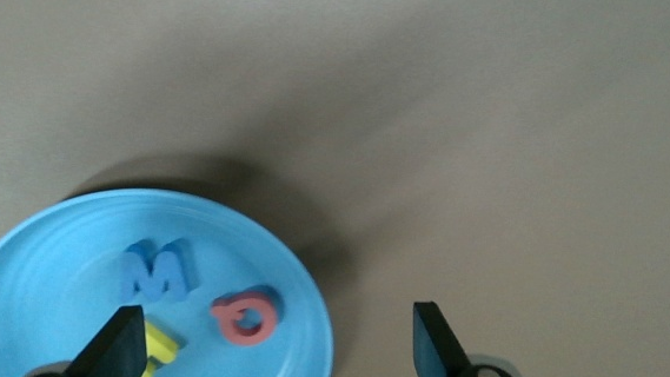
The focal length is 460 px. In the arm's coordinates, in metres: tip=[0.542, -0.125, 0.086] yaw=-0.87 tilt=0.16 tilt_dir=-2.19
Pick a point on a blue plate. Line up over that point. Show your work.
Blue plate: pixel (44, 289)
Going straight down, the gripper lands at: (281, 206)
Error right in the image ≈ -0.135 m
Error up in the image ≈ -0.043 m
Image right, in the arm's axes = (cos(yaw), sin(yaw)) = (cos(-0.87), sin(-0.87)) = (0.645, -0.764)
Image up, in the arm's axes = (-sin(yaw), cos(yaw)) = (0.764, 0.645)
Move = error right · image right + error up · image up = -0.135 · (0.645, -0.764) + (-0.043) · (0.764, 0.645) = (-0.120, 0.075) m
New position = tip + move = (0.542, -0.125) + (-0.120, 0.075) = (0.422, -0.050) m
Distance to move = √((-0.120)² + 0.075²) = 0.142 m
Lined up to begin with (within 0.02 m)? 0.142 ≥ 0.02, so no
